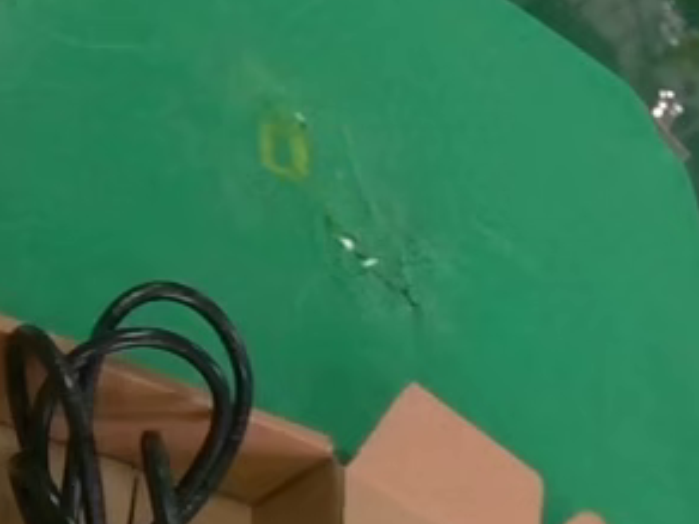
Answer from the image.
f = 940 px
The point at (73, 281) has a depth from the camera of 14.9 in.
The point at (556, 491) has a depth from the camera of 20.7 in.
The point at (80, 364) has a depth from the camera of 11.3 in.
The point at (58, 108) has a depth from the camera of 16.6 in.
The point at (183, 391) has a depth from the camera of 12.7 in.
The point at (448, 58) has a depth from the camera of 27.0 in.
